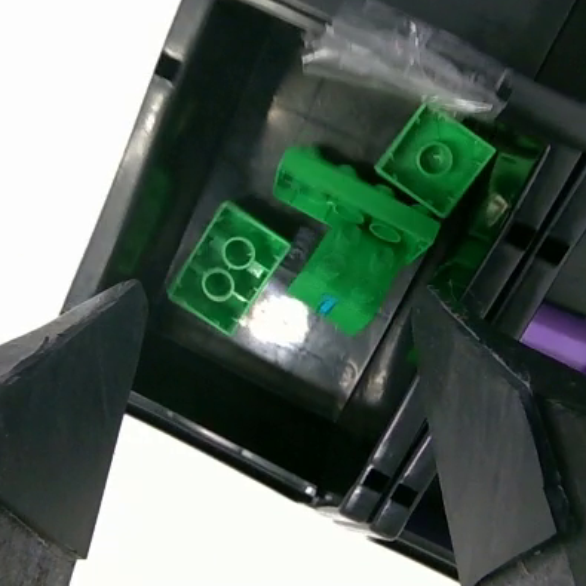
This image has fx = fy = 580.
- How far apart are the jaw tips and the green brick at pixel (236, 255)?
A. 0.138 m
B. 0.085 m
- B.
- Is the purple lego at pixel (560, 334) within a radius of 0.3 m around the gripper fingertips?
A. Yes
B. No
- A.
